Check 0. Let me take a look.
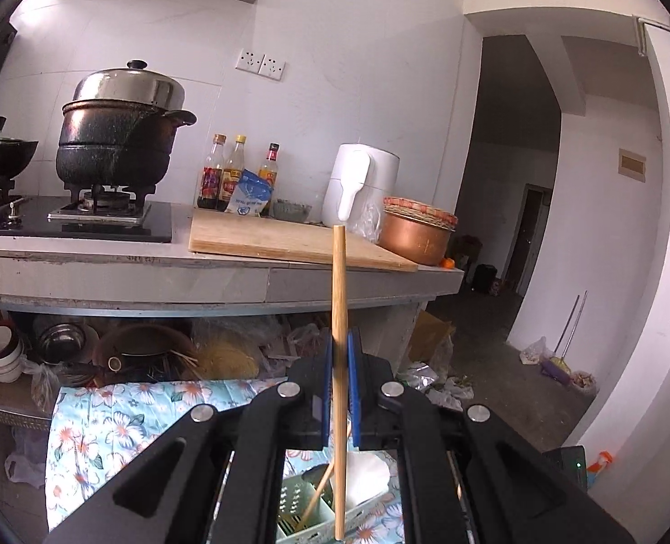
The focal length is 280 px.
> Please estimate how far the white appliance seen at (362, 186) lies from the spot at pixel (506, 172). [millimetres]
They're about 4702 mm apart.
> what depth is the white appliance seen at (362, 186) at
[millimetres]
About 822 mm from the camera.
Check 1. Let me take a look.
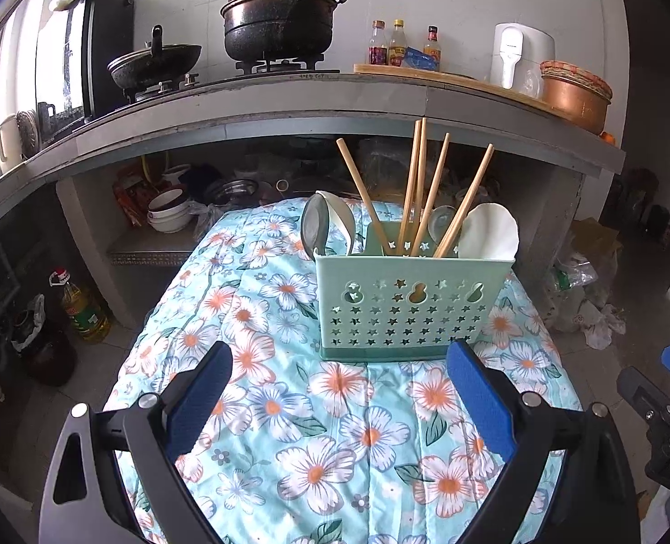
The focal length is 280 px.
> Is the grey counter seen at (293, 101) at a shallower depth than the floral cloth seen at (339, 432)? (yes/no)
No
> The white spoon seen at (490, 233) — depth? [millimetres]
About 247 mm from the camera.
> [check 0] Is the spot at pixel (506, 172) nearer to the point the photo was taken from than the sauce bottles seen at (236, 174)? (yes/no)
No
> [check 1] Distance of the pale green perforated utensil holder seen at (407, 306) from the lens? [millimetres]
The pale green perforated utensil holder seen at (407, 306) sits about 257 mm away.
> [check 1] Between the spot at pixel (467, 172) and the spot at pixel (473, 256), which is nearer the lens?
I'd say the spot at pixel (473, 256).
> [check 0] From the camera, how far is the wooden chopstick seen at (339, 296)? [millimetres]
Estimated at 126 mm.
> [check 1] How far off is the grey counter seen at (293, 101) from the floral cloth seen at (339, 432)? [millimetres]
It comes to 483 mm.
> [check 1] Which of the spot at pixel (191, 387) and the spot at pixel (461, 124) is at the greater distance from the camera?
the spot at pixel (461, 124)
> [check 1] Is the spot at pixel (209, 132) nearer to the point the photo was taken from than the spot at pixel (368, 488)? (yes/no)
No
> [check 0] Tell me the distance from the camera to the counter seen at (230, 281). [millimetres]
393 mm or so.
